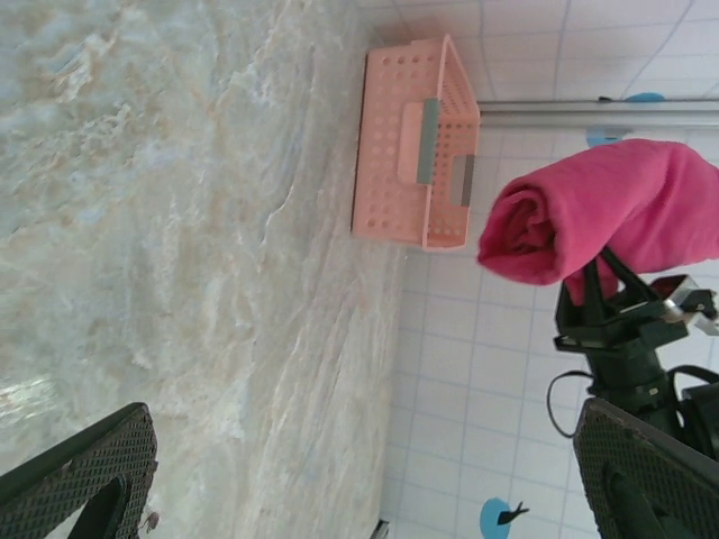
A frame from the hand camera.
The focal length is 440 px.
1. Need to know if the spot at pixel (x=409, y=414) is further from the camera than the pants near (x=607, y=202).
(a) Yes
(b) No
a
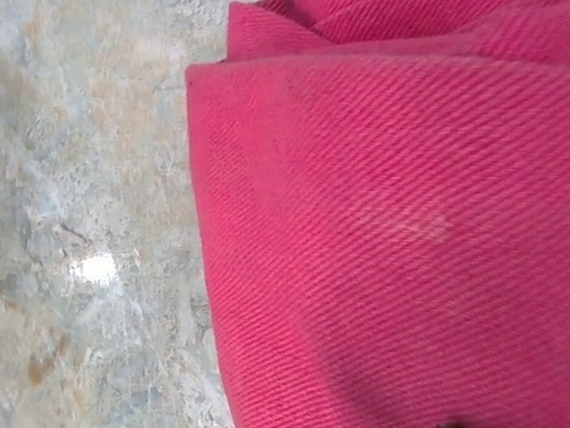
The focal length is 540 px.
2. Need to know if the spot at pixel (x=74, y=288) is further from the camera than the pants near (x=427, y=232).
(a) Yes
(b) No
a
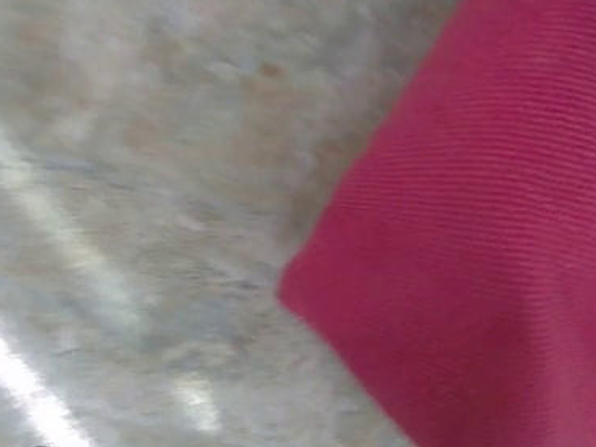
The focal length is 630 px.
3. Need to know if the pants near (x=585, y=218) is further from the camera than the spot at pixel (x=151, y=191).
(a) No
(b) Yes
a
